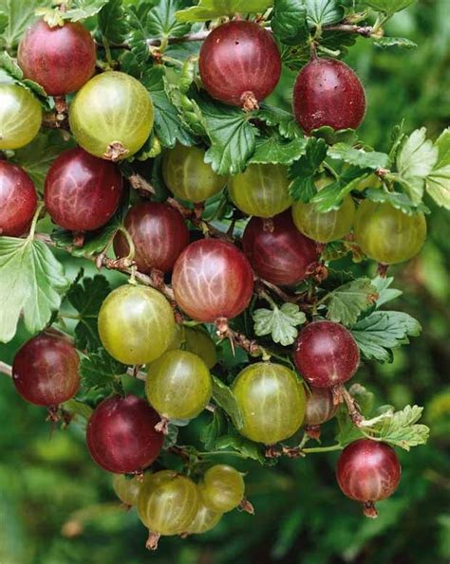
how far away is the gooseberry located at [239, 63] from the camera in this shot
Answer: I'd estimate 31.2 centimetres.
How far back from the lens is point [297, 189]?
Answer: It's 31.2 centimetres away.
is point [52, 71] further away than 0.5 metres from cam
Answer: no
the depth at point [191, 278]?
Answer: 31.8 centimetres from the camera.
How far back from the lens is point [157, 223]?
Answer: It's about 33.3 centimetres away.
